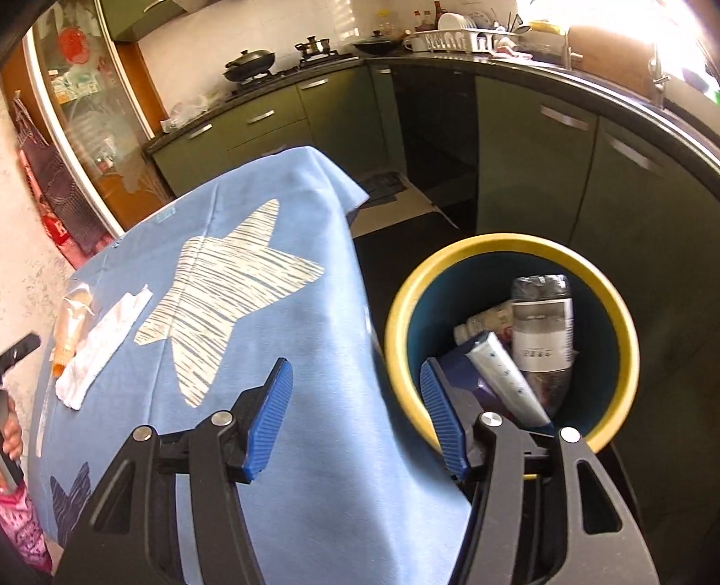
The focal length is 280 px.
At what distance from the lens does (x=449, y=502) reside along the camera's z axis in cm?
13.8

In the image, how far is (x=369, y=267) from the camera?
1170 mm

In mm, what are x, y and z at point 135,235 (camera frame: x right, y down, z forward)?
(-375, -97, 355)

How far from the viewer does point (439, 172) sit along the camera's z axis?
107.1 cm

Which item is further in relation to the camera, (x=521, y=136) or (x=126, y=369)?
(x=521, y=136)

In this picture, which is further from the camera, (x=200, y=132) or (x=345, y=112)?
(x=345, y=112)

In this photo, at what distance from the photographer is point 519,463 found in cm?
5.2

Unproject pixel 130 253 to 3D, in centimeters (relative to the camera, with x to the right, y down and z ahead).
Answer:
(-36.8, -6.4, 33.8)

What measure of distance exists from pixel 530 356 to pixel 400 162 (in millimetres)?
1433

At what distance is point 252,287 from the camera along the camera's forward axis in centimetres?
22.7

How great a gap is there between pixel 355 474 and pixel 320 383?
0.189 ft

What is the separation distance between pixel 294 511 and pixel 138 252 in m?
0.417

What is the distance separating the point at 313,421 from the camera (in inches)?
5.69

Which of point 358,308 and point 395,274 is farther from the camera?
point 395,274

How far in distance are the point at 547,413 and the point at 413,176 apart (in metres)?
1.350

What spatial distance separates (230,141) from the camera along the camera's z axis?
48.46 inches

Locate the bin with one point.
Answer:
[626,325]

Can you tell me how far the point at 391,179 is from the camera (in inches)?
62.91
